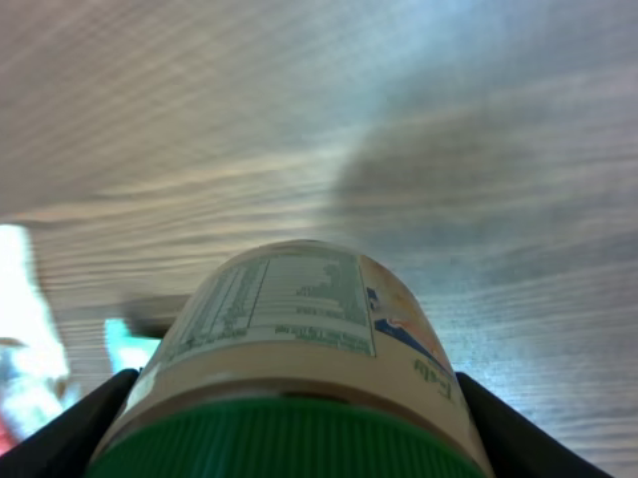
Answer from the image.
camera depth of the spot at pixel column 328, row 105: 20 cm.
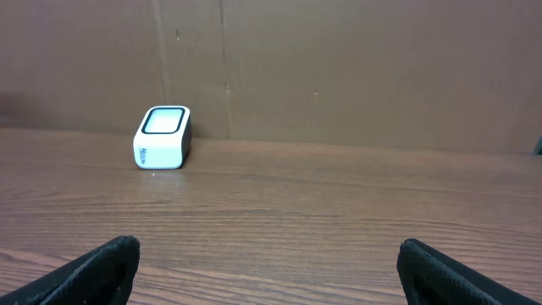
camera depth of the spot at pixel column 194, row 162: 54 cm.
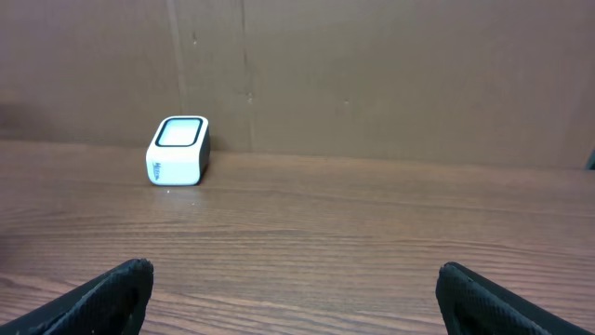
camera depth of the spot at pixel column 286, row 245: 38 cm.
